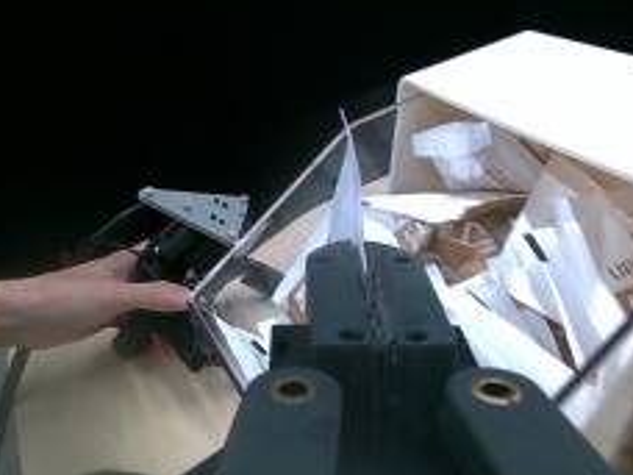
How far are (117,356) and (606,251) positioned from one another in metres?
0.43

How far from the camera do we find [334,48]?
798mm

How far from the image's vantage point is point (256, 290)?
0.779 feet

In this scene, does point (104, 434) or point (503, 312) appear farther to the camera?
point (104, 434)

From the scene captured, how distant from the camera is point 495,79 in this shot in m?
0.22

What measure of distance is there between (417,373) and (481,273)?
0.13 metres

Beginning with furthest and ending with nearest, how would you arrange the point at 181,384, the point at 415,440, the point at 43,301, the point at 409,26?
the point at 409,26 > the point at 181,384 > the point at 43,301 > the point at 415,440

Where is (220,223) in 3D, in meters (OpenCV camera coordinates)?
(-0.068, -0.010, 0.426)

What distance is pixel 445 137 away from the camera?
0.23 metres

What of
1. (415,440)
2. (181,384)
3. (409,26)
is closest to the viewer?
(415,440)

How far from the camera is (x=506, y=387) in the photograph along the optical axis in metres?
0.07

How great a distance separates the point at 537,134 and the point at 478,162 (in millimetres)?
38

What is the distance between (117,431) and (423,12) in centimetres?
69.5

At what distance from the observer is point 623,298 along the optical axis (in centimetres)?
16.9

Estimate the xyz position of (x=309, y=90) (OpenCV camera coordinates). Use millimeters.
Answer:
(-9, -192, 798)

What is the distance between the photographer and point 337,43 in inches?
31.36

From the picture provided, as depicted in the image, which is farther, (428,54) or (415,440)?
(428,54)

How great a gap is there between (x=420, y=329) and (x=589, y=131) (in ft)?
0.41

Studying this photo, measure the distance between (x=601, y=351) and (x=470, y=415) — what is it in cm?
8.0

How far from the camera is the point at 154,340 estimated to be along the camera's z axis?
0.50 metres

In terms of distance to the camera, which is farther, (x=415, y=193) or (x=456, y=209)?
(x=415, y=193)

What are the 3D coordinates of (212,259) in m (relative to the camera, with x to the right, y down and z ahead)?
(-0.076, 0.016, 0.440)

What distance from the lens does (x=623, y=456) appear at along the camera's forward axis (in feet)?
0.55
